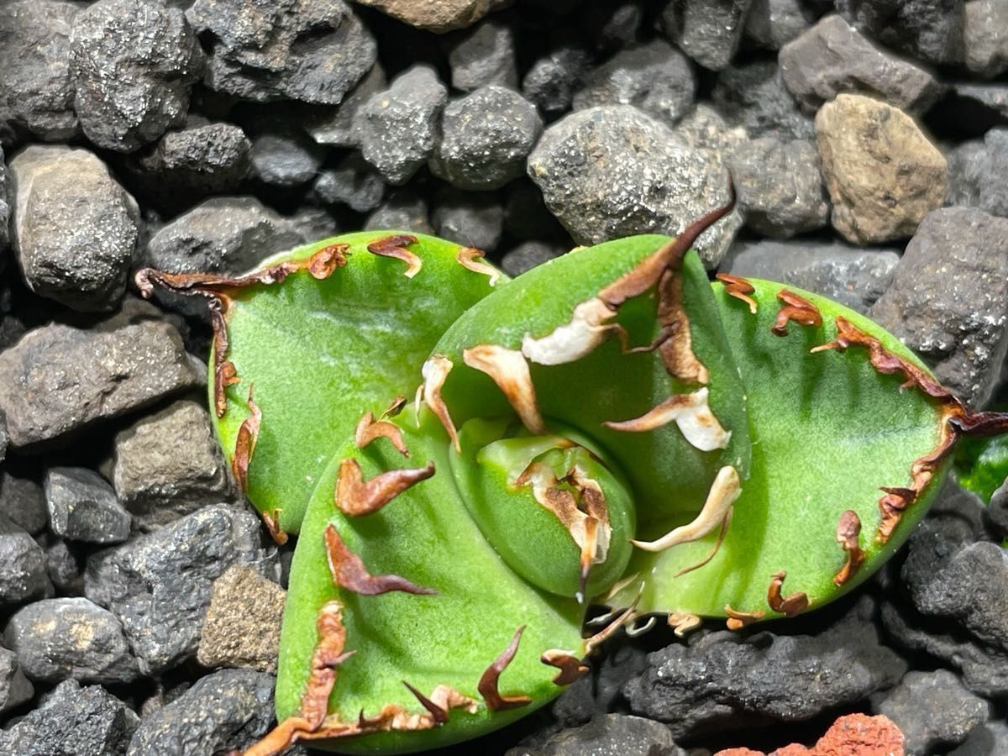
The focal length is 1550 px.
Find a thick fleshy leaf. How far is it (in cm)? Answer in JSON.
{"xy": [333, 354], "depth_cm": 7.5}
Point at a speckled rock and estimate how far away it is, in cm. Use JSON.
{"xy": [629, 180], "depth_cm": 8.0}
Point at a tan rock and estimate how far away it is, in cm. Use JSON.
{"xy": [877, 170], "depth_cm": 8.4}
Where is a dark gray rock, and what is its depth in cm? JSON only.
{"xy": [764, 675], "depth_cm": 7.4}
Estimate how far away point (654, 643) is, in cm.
7.8
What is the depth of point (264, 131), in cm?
8.6
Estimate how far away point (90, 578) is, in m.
0.08
